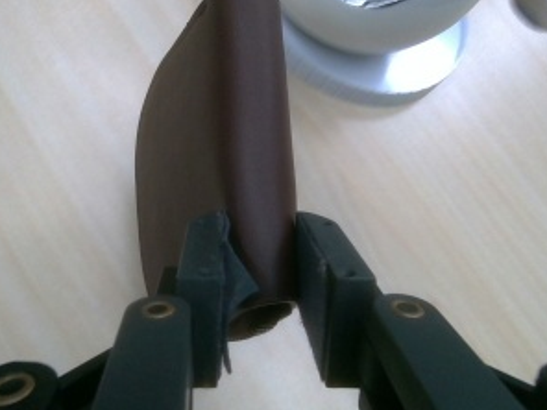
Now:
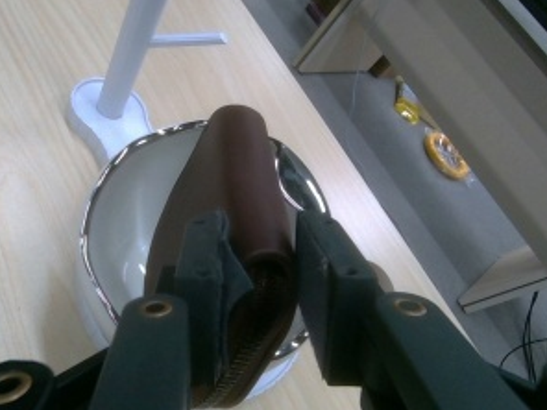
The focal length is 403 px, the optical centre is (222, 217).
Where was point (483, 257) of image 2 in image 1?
out of view
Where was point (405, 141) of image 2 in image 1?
out of view
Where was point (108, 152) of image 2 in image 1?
out of view
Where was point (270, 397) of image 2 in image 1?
[436, 102]
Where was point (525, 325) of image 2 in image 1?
out of view
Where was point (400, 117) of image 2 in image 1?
out of view
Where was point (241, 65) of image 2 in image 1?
out of view
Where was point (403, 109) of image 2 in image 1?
out of view
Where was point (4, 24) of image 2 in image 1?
out of view
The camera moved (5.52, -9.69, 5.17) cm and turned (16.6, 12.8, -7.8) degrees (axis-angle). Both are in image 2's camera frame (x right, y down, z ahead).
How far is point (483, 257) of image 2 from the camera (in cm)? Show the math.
Match in image 1: out of view, so can't triangulate
Depth by eye ≈ 190.1 cm
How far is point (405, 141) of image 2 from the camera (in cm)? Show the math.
Match in image 1: out of view, so can't triangulate
Depth by eye ≈ 207.4 cm
